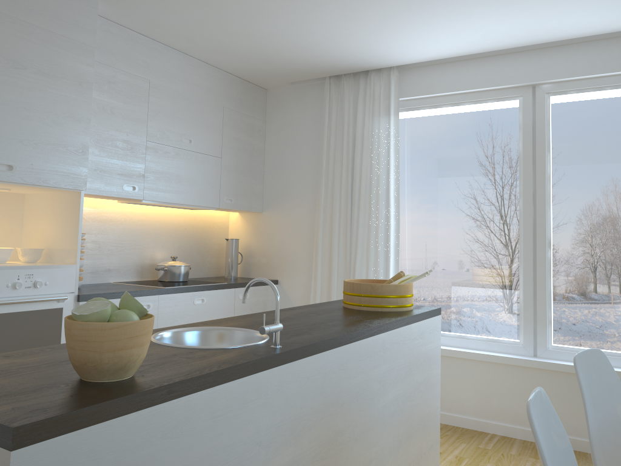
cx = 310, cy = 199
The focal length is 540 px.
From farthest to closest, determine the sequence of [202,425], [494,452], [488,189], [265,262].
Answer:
[265,262], [488,189], [494,452], [202,425]

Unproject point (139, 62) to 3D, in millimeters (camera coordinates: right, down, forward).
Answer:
(-1189, -946, 3725)

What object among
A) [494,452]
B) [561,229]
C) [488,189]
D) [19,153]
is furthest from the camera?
[488,189]

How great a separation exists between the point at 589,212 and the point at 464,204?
0.84 meters

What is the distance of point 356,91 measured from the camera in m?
4.50

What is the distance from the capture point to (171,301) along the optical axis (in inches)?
145

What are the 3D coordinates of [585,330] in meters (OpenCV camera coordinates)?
(1.84, 0.88, 3.59)

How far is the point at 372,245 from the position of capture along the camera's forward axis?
4223 mm

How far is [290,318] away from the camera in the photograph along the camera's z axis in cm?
237

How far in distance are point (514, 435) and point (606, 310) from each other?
1.05 m

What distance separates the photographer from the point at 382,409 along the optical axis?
226 cm

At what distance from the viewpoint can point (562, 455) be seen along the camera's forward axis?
4.94ft

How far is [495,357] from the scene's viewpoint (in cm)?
373

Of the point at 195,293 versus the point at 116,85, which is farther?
the point at 195,293

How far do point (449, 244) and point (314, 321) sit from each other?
2111 mm

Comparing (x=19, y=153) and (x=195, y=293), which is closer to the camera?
(x=19, y=153)

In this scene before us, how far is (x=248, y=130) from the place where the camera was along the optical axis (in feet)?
15.7

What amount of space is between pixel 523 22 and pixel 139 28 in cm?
251

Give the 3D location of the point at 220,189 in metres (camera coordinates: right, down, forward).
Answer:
(-0.74, -0.08, 4.43)

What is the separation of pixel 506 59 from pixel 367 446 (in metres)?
2.93

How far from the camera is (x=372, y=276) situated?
165 inches

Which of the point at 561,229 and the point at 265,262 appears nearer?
the point at 561,229

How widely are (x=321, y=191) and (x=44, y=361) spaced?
3254 millimetres
